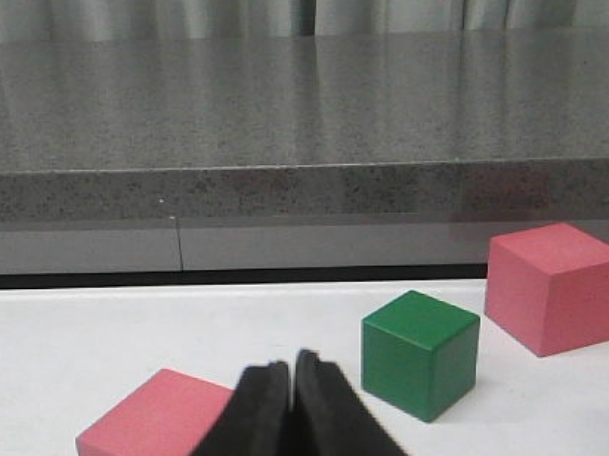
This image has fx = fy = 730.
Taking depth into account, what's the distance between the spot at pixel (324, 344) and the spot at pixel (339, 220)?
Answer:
10.2 centimeters
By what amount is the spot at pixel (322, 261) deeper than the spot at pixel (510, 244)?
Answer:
8.7 centimeters
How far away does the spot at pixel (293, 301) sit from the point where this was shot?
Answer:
52.9 centimeters
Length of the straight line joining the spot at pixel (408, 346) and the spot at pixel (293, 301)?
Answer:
15.1 centimeters
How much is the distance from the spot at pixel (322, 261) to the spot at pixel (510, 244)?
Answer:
14.8 centimeters
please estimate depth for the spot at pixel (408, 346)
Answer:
39.3 centimeters
